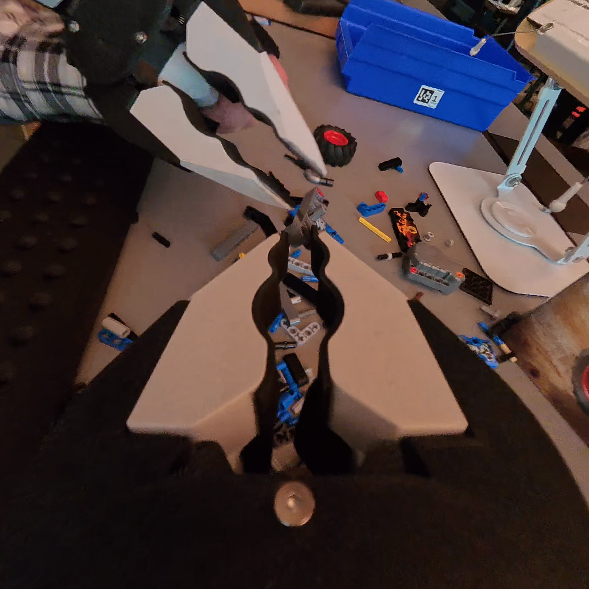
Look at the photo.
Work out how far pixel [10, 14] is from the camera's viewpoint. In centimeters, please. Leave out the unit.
25.7
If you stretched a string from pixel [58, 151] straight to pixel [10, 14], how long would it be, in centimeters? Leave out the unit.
11.4
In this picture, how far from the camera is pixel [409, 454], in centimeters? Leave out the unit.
6.3
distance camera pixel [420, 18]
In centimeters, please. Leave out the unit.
59.9
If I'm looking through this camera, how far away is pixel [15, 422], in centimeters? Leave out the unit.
16.6
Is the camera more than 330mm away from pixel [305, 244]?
no
